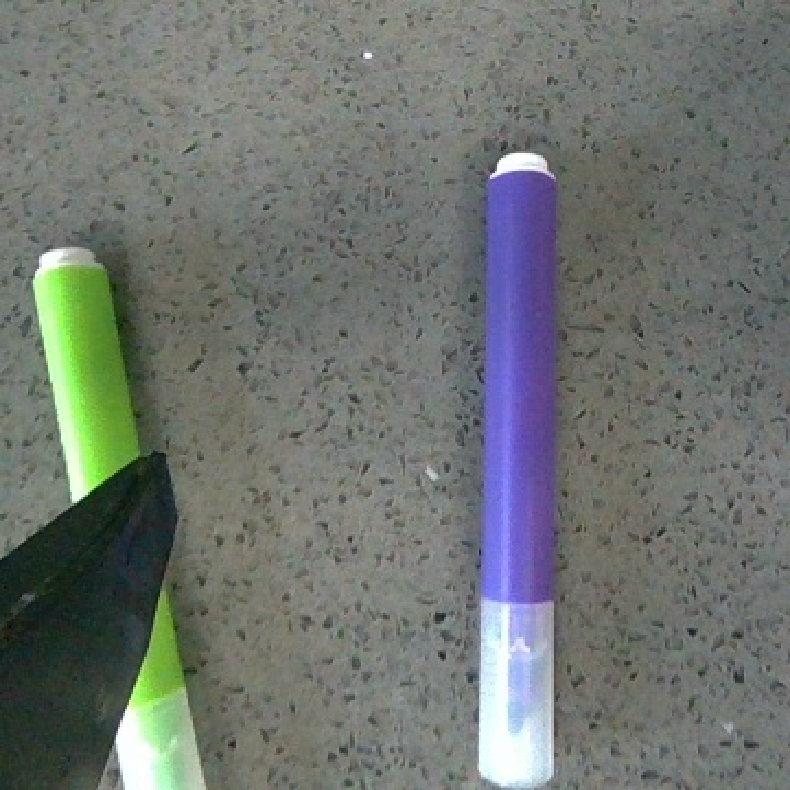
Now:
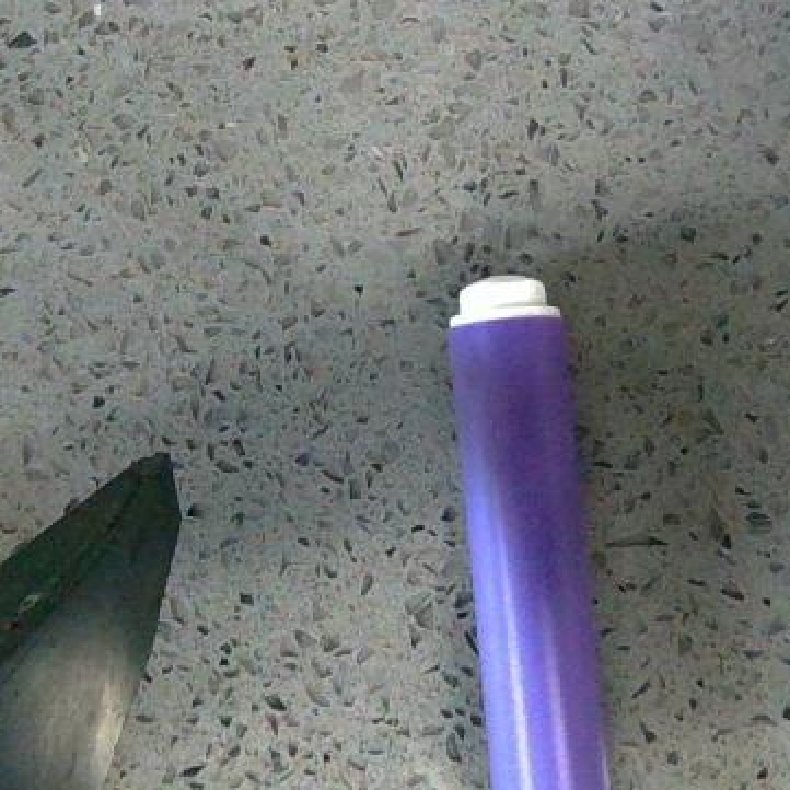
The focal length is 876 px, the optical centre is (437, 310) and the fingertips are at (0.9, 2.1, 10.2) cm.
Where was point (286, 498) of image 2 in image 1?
[375, 277]
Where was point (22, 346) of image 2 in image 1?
[223, 169]
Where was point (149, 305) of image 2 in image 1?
[305, 153]
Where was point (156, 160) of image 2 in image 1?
[319, 70]
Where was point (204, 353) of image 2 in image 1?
[335, 185]
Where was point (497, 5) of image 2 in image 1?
[537, 7]
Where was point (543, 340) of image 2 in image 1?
[544, 189]
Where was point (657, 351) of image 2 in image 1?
[610, 217]
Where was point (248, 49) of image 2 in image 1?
[383, 12]
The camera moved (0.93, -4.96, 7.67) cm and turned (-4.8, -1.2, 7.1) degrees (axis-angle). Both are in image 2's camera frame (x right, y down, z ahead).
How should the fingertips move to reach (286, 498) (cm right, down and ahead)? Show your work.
Match in image 1: (375, 277)
Lens distortion: small
Corrected for the turn = (375, 277) rotated by (4.8, 1.2, -7.1) degrees = (385, 210)
Shift in y = 210 - 498 = -288 px
Pixels from centre = 210 - 310 = -100 px
Depth = (focal length * move down - pixels from centre * move ahead) / shift = (876 * (-4.96) - (-100) * 7.67) / (-288) = (-4344.96 - (-767)) / (-288) = -3577.96 / (-288) = 12.4 cm
Right of the camera = (x - centre x) * depth / focal length = (286 - 437) * 12.4 / 876 = -2.1 cm
Down from the camera = (y - centre y) * depth / focal length = (498 - 310) * 12.4 / 876 = 2.7 cm
From the fingertips = (right, down, depth) - fingertips = (-2.1, 2.7, 12.4) - (0.9, 2.1, 10.2) = (-3.0, 0.6, 2.2) cm
Would closing now pinch that exact spot? no
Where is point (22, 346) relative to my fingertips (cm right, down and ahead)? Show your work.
Match in image 1: (223, 169)
Lens distortion: small
Corrected for the turn = (223, 169) rotated by (4.8, 1.2, -7.1) degrees = (219, 121)
Shift in y = 121 - 346 = -225 px
Pixels from centre = 121 - 310 = -189 px
Depth = (focal length * move down - pixels from centre * move ahead) / shift = (876 * (-4.96) - (-189) * 7.67) / (-225) = (-4344.96 - (-1449.63)) / (-225) = -2895.33 / (-225) = 12.9 cm
Right of the camera = (x - centre x) * depth / focal length = (22 - 437) * 12.9 / 876 = -6.1 cm
Down from the camera = (y - centre y) * depth / focal length = (346 - 310) * 12.9 / 876 = 0.5 cm
From the fingertips = (right, down, depth) - fingertips = (-6.1, 0.5, 12.9) - (0.9, 2.1, 10.2) = (-7.0, -1.6, 2.7) cm
Would closing now pinch that exact spot? no
